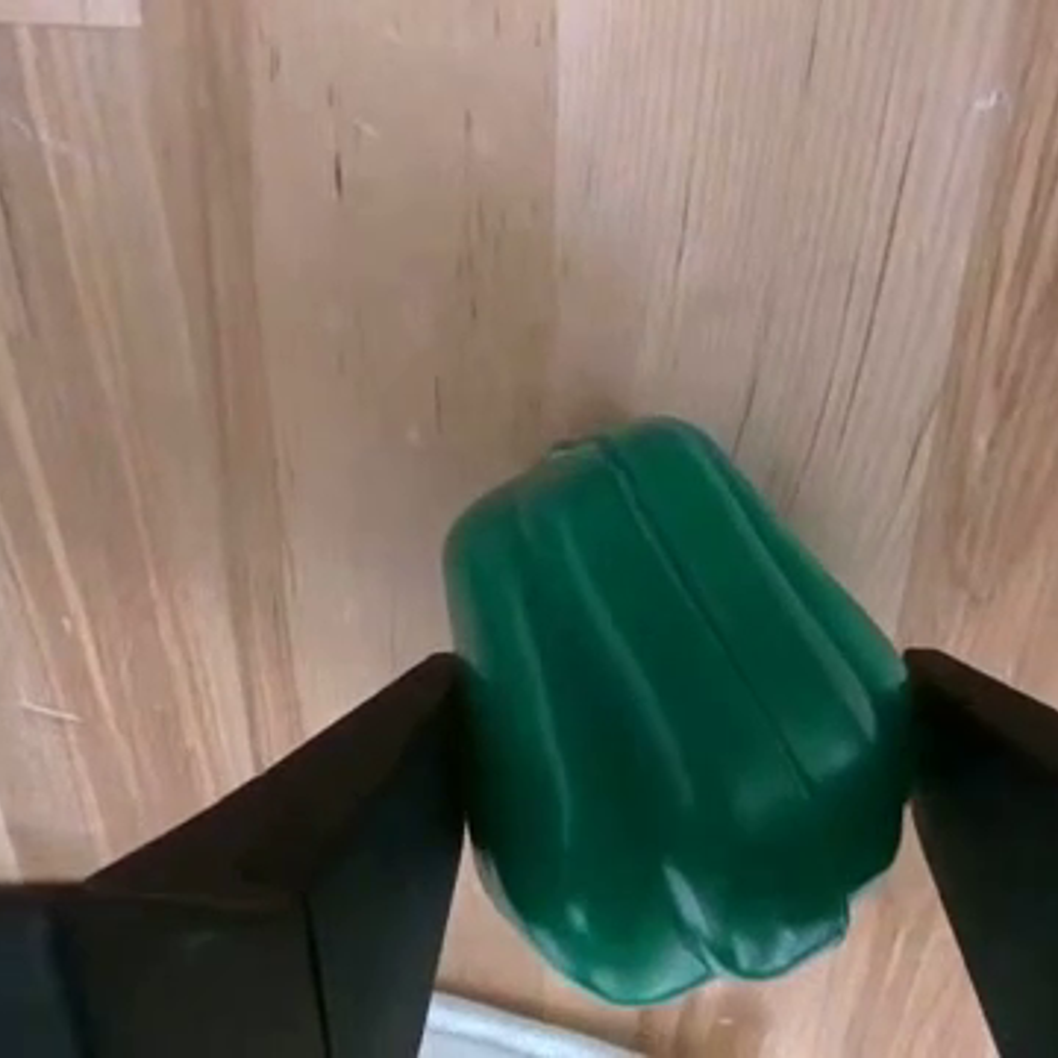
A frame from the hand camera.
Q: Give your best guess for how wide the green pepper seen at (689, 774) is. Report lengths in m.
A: 0.042
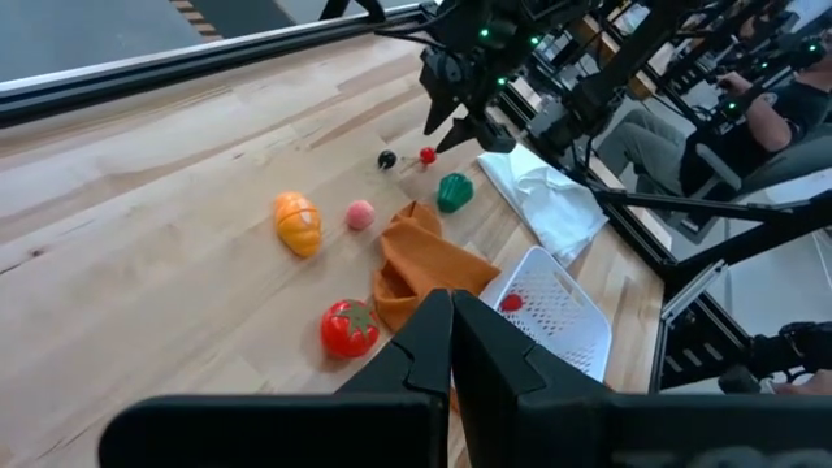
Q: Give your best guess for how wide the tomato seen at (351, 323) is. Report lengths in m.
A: 0.050
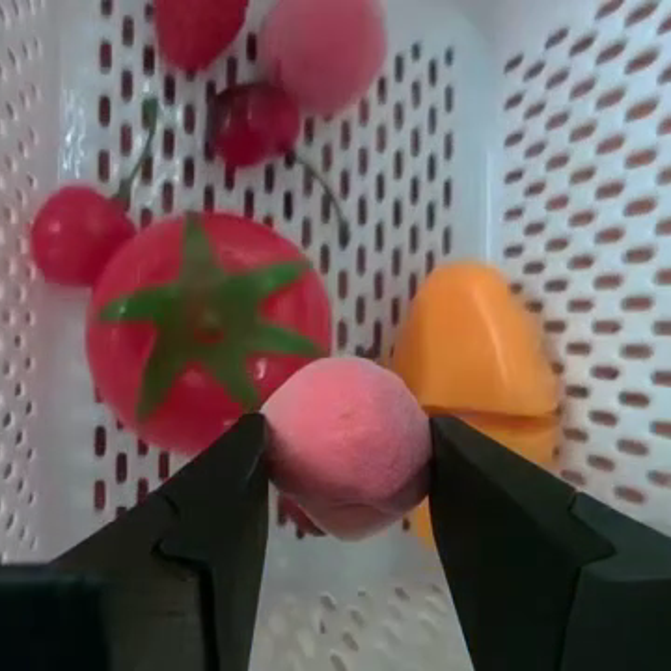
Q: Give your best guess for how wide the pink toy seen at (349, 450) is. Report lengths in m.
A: 0.028
